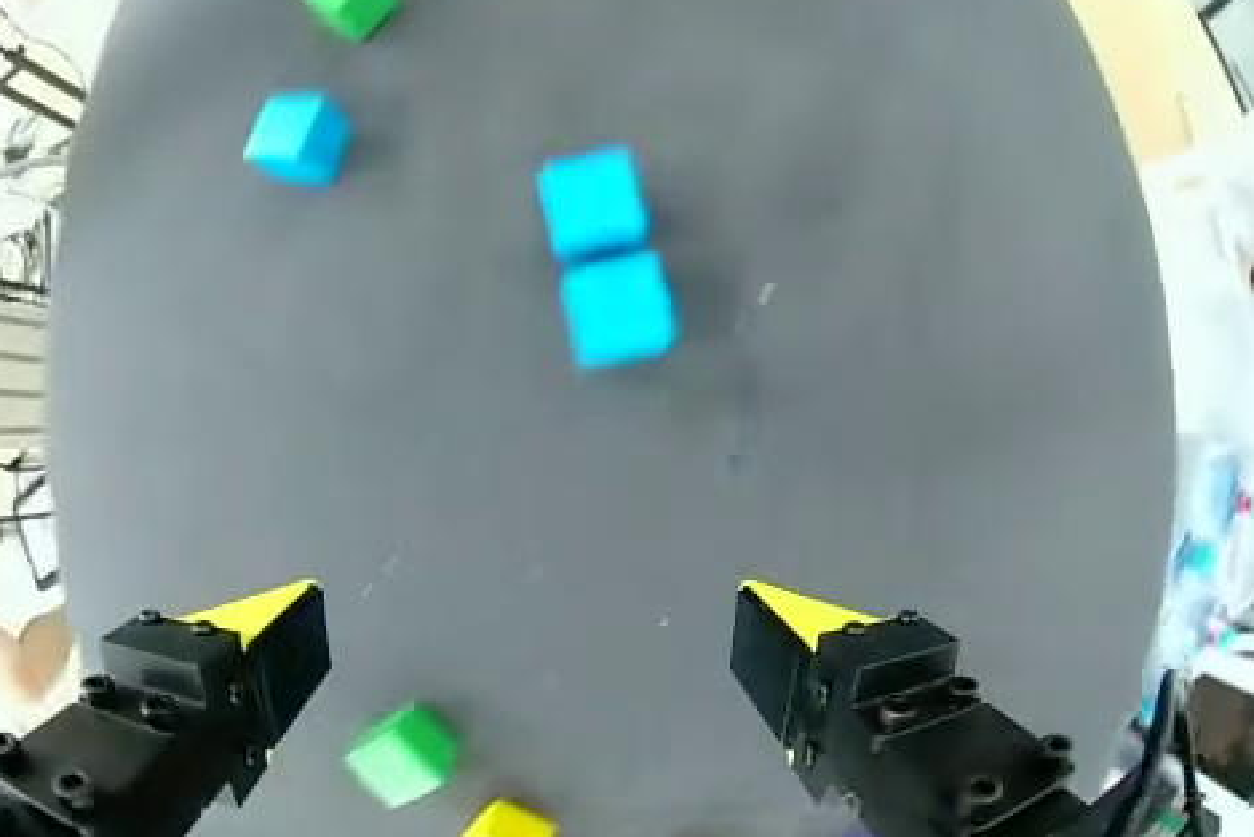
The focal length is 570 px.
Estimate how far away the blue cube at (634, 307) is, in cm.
18.6
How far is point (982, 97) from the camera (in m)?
0.191
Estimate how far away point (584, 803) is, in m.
0.202
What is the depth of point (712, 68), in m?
0.208
